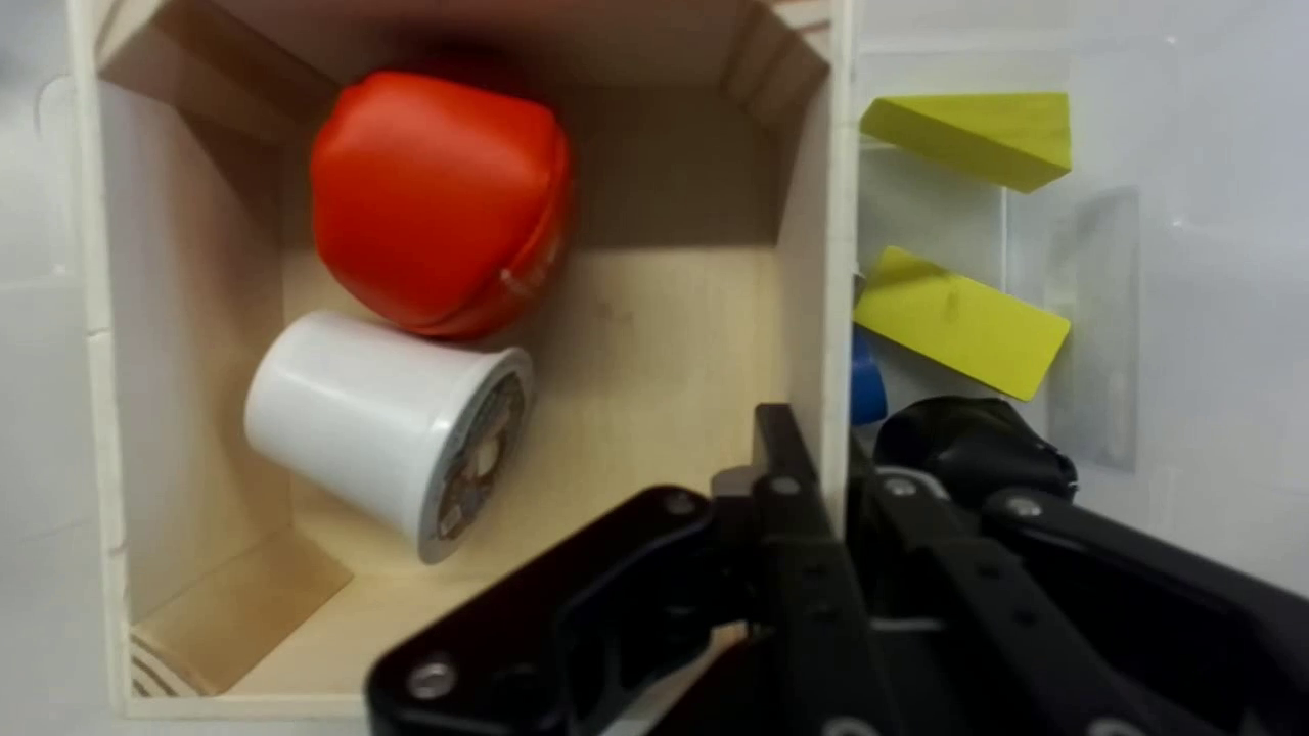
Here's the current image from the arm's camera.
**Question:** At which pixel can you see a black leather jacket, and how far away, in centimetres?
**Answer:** not visible

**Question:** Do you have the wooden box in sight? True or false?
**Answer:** true

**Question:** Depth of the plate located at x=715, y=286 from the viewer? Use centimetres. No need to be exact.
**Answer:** plate not found

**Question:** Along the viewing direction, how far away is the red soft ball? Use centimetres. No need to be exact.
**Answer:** approx. 13 cm

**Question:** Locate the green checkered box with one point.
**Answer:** no green checkered box visible

